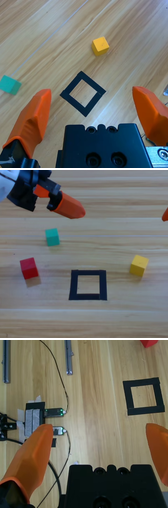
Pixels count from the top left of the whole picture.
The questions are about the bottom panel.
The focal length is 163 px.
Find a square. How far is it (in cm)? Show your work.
Pixel: (141, 382)
Edges: (125, 398), (162, 394)
Apparent size = √((162 - 125)² + (398 - 394)²) = 37 px
Physical size ≈ 10.3 cm
Depth = focal length × physical size / apparent size = 163 × 10.3 / 37 = 45.4 cm
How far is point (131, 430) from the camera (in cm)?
43.9
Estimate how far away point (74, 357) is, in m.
0.487
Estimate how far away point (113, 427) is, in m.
0.443
